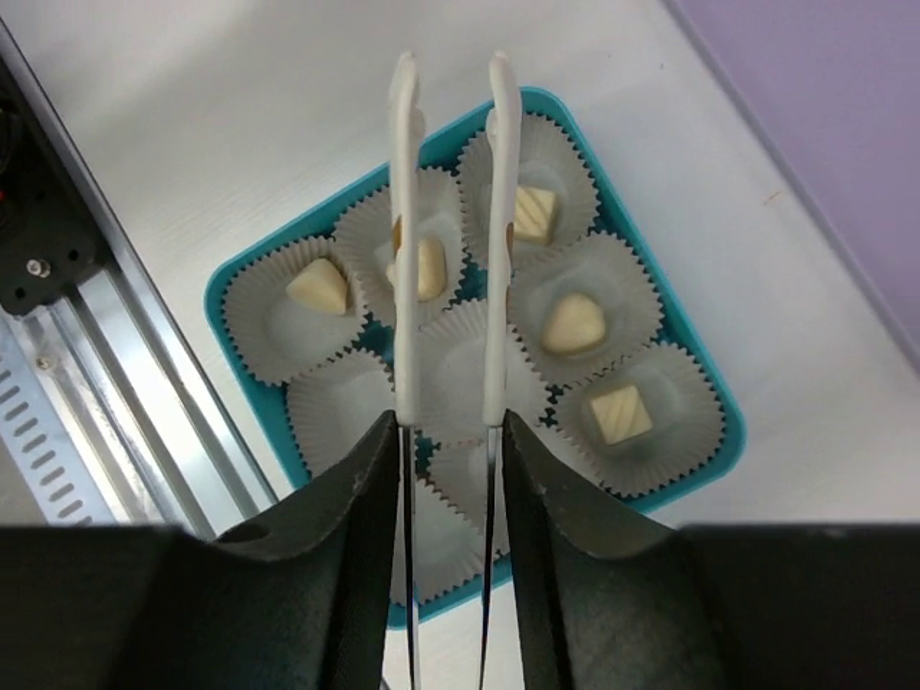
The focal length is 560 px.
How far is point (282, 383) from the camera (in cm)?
26.8
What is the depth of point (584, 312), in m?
0.268
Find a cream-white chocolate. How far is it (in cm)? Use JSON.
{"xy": [321, 288], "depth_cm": 27.7}
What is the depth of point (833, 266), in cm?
26.9
